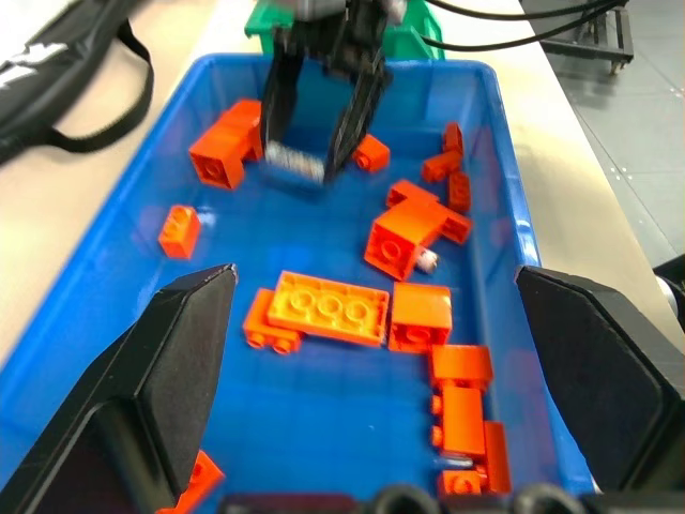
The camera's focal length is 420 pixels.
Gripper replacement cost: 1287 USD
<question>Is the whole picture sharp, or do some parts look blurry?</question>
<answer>Some parts look blurry, such as the dark gripper at the far end of the bin.</answer>
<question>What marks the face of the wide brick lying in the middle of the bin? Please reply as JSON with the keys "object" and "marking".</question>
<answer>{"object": "wide orange brick", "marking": "a row of round ring shapes"}</answer>
<question>State how much farther from the camera pixel (200, 125) is than pixel (480, 369). Measure in cm. Reply in plain English.</question>
<answer>Compared with pixel (480, 369), pixel (200, 125) is farther from the lens by 10.7 centimetres.</answer>
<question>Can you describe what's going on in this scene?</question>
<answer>A blue plastic bin holding scattered orange toy bricks sits on a pale tabletop. Black gripper fingers frame the view in the foreground, and another dark gripper reaches into the far end of the bin.</answer>
<question>Give me the depth of the battery at pixel (290, 163). Measure in cm. Reply in plain English.</question>
<answer>From the lens, the battery at pixel (290, 163) is about 27.7 centimetres away.</answer>
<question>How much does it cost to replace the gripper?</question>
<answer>1287 USD</answer>
<question>Depth to pixel (45, 371), please. Measure in cm. Reply in plain English.</question>
<answer>Along the camera's viewing axis, pixel (45, 371) is 18.2 centimetres out.</answer>
